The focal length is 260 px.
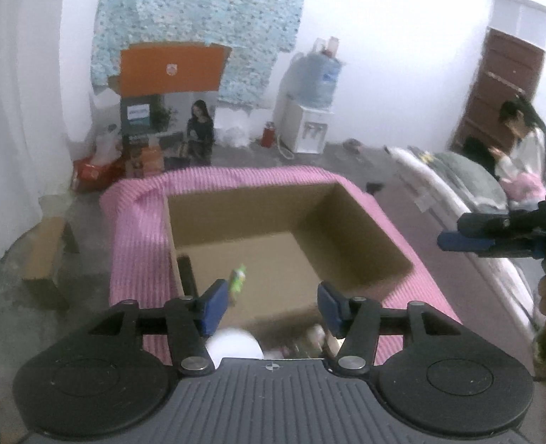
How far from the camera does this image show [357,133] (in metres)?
2.204

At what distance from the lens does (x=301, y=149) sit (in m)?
1.899

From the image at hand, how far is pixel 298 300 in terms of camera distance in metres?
0.395

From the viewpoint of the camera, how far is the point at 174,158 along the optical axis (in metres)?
1.183

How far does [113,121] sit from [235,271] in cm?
163.3

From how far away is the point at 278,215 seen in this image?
1.546ft

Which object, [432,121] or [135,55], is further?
[432,121]

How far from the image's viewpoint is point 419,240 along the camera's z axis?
2.620 ft

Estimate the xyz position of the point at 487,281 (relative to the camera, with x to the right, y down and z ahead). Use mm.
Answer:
(591, 159, 544)

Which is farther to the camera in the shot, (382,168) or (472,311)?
(382,168)

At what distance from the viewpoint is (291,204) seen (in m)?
0.465

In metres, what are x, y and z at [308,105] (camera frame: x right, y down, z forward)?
(0.245, -0.820, 1.743)

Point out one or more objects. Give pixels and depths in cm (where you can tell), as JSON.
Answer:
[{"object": "pink striped cloth", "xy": [138, 246], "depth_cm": 40.7}, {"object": "person", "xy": [521, 140]}, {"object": "water dispenser", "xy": [308, 111]}, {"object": "small green bottle", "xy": [238, 278], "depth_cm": 39.9}, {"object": "orange lid", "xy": [170, 72], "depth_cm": 90.1}, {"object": "open cardboard box", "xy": [361, 239], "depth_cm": 43.6}]

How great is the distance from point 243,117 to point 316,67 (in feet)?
2.080

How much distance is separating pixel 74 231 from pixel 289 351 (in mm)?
1114

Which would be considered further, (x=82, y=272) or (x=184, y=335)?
(x=82, y=272)

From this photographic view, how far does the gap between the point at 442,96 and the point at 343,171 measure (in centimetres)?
164.8

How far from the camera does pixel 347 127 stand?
213.2cm
